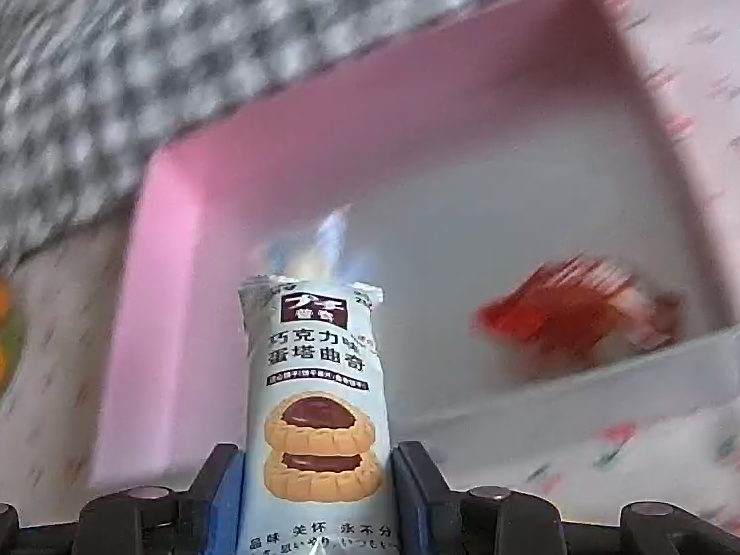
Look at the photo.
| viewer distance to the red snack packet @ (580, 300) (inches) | 9.0 |
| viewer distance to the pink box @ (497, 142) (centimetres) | 33.1 |
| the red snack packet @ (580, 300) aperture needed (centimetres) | 3.3 |
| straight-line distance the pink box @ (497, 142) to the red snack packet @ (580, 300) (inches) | 4.9 |
